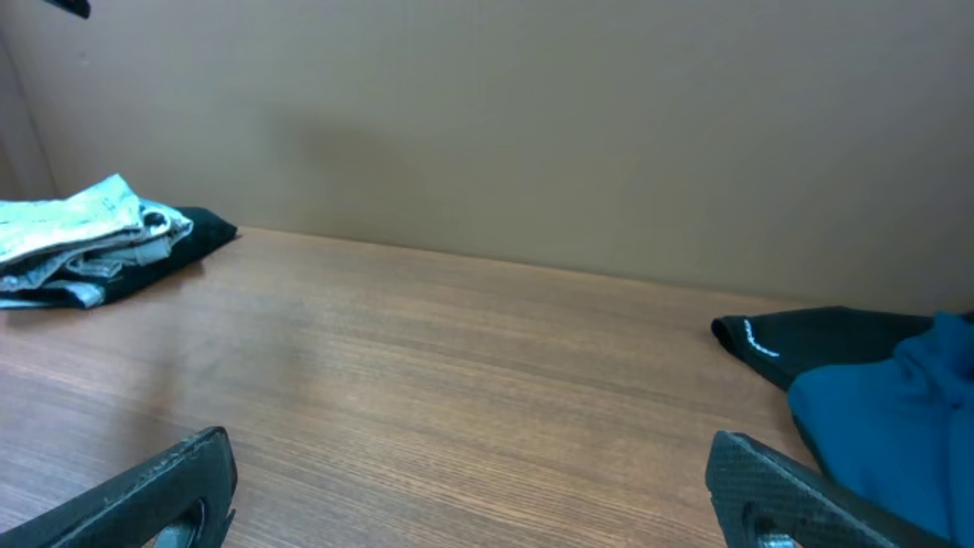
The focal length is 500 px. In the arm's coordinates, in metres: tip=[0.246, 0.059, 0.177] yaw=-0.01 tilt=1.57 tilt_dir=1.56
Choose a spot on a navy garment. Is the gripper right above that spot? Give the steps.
Navy garment: pixel (898, 411)
Spot straight below the gripper: below the image
Offset right in the image ~ 0.307 m
Offset up in the image ~ 0.215 m
Image right, in the arm's axes = (cos(yaw), sin(yaw)) = (cos(-0.01), sin(-0.01)) = (1.000, -0.010)
Image up, in the arm's axes = (-sin(yaw), cos(yaw)) = (0.010, 1.000)
Move = offset right * image right + offset up * image up = 0.307 * (1.000, -0.010) + 0.215 * (0.010, 1.000) = (0.309, 0.212) m
Target = tip + move = (0.246, 0.059) + (0.309, 0.212) = (0.555, 0.271) m
Distance to move = sqrt(0.309**2 + 0.212**2) = 0.375 m
Lined up (within 0.02 m)? 0.375 >= 0.02, so no
